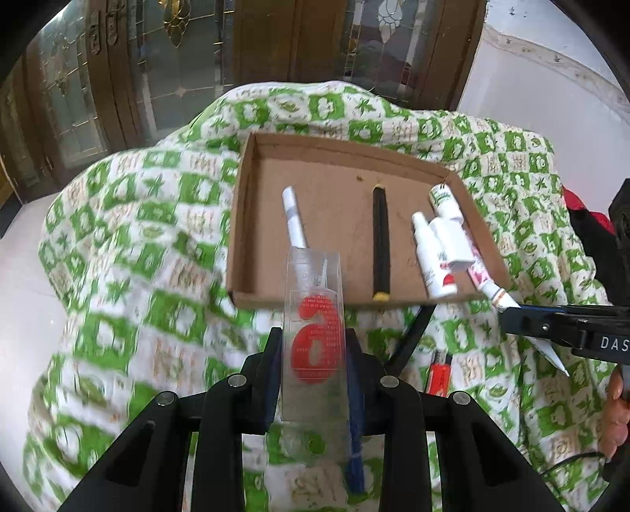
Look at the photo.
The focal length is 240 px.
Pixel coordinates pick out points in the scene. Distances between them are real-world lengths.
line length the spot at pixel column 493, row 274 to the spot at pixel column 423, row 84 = 99 cm
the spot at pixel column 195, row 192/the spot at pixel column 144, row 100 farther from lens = the spot at pixel column 144, row 100
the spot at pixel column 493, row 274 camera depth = 24 cm
